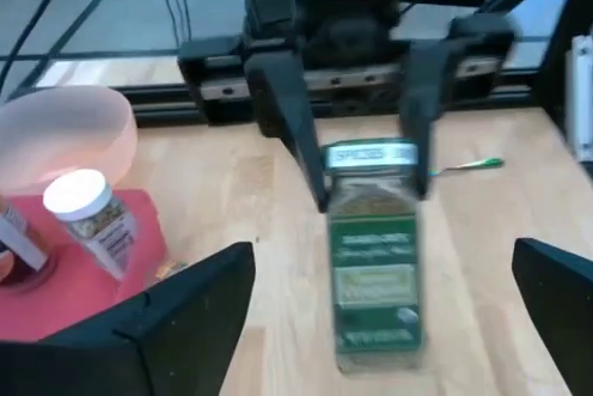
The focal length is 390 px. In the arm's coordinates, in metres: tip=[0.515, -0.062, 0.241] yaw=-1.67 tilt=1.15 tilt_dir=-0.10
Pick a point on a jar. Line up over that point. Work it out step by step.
Jar: at (373, 263)
Going straight down, the gripper lands at: (369, 363)
Gap right in the image ~ 0.002 m
Gap up in the image ~ 0.029 m
Image right, in the arm's axes = (cos(yaw), sin(yaw)) = (cos(-1.67), sin(-1.67)) = (-0.099, -0.995)
Image up, in the arm's axes = (-sin(yaw), cos(yaw)) = (0.995, -0.099)
Move = gap right * image right + gap up * image up = 0.002 * (-0.099, -0.995) + 0.029 * (0.995, -0.099) = (0.029, -0.005) m
Target = tip + move = (0.515, -0.062) + (0.029, -0.005) = (0.544, -0.067) m
Length of the move = sqrt(0.029**2 + (-0.005)**2) = 0.029 m
Lined up before the move (within 0.02 m)? 0.029 >= 0.02, so no
